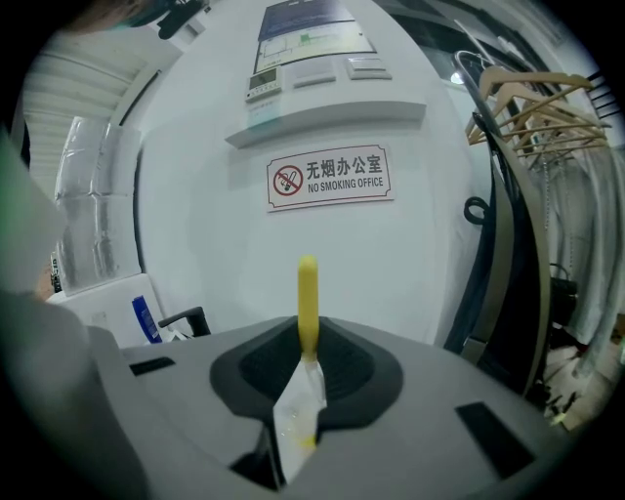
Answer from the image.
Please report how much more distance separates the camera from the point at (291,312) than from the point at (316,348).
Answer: Roughly 22.2 centimeters.
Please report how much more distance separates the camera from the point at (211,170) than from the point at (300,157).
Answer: Roughly 4.5 centimeters.
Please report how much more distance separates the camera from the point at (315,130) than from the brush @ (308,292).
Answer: Roughly 17.2 centimeters.
